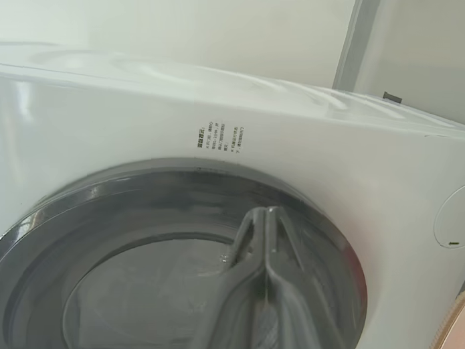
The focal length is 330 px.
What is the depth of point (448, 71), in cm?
64.3
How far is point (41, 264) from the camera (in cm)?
35.7
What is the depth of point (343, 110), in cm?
46.1
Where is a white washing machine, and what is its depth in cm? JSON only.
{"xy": [63, 167], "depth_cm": 33.5}
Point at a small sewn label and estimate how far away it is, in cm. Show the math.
Position in the image: (221, 135)
Edges: (198, 133), (243, 139)
Span in pixels = sqrt((243 - 198)^2 + (139 - 133)^2) = 45 px
Real span ≈ 4.9 cm
Depth = focal length * real span / span in pixels = 330 * 4.9 / 45 = 35.9 cm
